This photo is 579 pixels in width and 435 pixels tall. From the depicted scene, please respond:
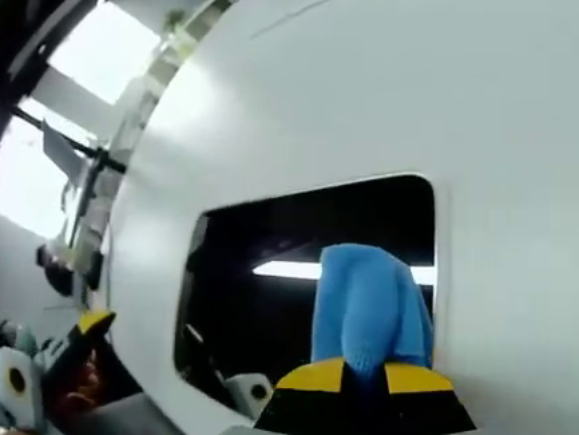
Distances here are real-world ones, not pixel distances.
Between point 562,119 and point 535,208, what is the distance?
64 millimetres

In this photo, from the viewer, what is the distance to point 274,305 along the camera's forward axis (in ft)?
0.580

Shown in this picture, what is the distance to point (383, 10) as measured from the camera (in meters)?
0.240

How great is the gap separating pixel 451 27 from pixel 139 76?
5.239 metres

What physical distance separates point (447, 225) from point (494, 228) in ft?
0.081

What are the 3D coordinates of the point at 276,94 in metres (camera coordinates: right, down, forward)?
(-0.019, -0.133, 0.287)

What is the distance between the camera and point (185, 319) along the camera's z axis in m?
0.245

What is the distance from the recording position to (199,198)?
0.305 meters

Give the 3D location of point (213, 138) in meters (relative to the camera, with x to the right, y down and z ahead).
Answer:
(-0.101, -0.100, 0.345)

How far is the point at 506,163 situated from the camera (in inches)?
4.52

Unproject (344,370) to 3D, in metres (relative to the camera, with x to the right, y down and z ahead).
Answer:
(0.019, 0.058, 0.095)

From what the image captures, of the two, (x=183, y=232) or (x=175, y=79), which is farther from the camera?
(x=175, y=79)

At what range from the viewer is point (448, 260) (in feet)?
0.391

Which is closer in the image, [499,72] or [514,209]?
[514,209]

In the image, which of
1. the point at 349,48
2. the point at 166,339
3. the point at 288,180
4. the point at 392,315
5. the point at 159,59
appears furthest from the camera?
the point at 159,59

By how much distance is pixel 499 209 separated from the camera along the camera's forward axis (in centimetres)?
11.1

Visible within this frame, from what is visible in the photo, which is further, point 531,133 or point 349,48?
point 349,48

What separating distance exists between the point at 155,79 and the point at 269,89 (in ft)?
16.238

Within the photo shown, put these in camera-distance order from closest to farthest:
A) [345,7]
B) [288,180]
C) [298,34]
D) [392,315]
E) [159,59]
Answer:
[392,315], [288,180], [345,7], [298,34], [159,59]

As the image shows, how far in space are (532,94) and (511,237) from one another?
98mm

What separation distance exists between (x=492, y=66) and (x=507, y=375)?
7.60 inches

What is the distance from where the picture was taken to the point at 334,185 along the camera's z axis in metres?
0.179

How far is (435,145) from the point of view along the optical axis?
0.147 meters
